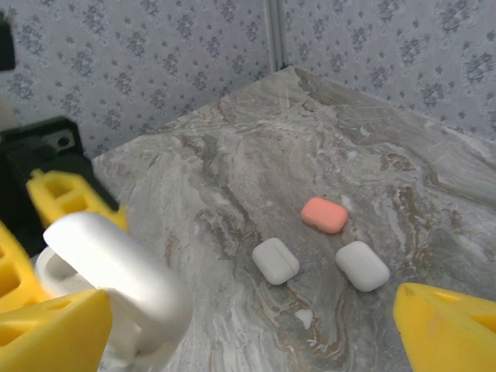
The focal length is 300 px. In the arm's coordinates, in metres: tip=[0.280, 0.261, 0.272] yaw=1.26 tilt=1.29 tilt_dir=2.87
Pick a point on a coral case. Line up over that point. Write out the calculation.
Coral case: pixel (324, 215)
Going straight down, the gripper lands: below the image
Offset right in the image ≈ 0.068 m
Offset up in the image ≈ 0.233 m
Image right, in the arm's axes = (cos(yaw), sin(yaw)) = (cos(1.26), sin(1.26)) = (0.306, 0.952)
Image up, in the arm's axes = (-sin(yaw), cos(yaw)) = (-0.952, 0.306)
Move = offset right · image right + offset up · image up = 0.068 · (0.306, 0.952) + 0.233 · (-0.952, 0.306) = (-0.201, 0.136) m
Target = tip + move = (0.280, 0.261) + (-0.201, 0.136) = (0.079, 0.397) m
Length of the move = √((-0.201)² + 0.136²) = 0.243 m
Lined up to begin with (within 0.02 m)? 0.243 ≥ 0.02, so no
